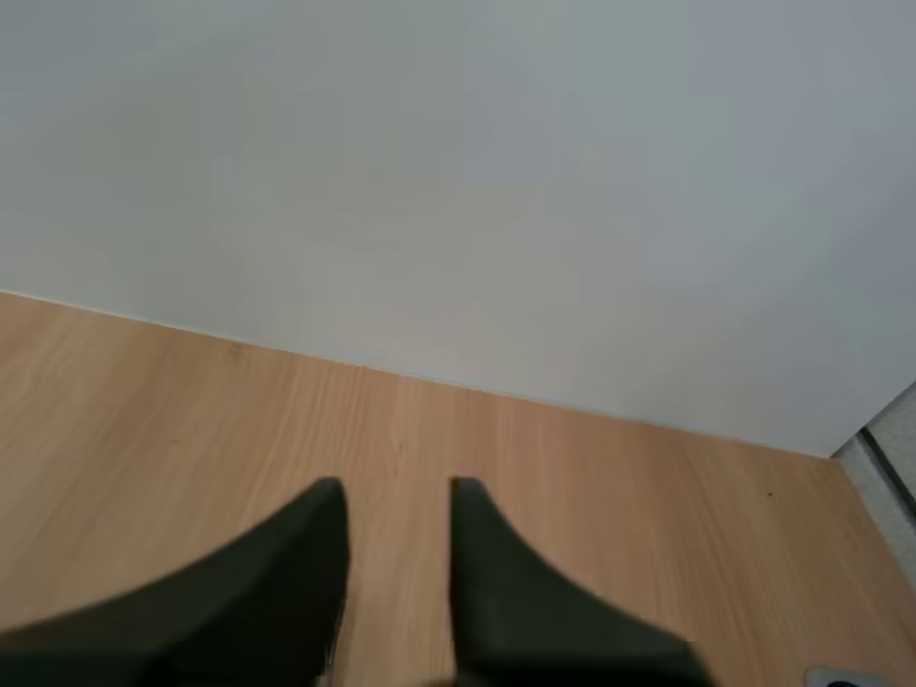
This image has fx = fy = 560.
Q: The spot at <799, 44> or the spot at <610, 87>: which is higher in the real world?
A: spot at <799, 44>
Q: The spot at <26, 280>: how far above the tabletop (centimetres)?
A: 1.5
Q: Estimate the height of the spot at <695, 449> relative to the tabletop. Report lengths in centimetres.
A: 0.0
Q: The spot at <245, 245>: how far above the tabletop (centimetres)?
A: 9.2
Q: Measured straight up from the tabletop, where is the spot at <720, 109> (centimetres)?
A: 25.6
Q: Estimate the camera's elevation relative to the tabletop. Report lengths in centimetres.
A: 33.2
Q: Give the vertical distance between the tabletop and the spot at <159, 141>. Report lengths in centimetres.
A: 15.5
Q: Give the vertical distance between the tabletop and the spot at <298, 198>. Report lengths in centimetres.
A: 13.8
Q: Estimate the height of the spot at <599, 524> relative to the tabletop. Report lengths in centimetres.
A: 0.0
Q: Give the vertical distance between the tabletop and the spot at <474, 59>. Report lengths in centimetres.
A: 24.6
